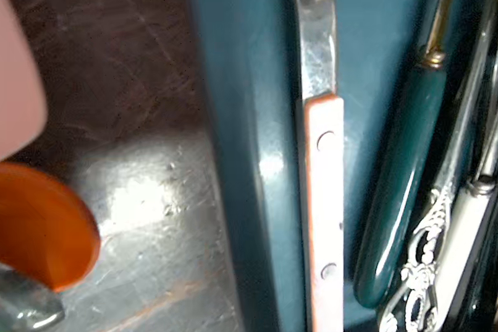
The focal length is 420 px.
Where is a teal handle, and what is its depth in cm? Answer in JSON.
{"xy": [414, 119], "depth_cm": 13.0}
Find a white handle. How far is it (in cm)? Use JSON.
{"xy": [324, 109], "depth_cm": 11.7}
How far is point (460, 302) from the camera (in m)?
0.167
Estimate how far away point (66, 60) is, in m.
0.104
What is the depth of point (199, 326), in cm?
14.7
